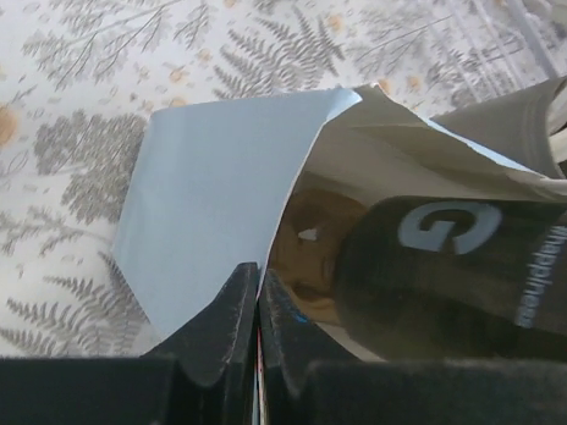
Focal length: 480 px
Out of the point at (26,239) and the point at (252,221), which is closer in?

the point at (252,221)

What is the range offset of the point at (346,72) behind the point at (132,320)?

10.3 cm

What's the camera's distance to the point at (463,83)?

54.6 cm

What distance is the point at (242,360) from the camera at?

7.8 cm

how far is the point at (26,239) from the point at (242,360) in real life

32.4 cm

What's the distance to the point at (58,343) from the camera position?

35.0 cm

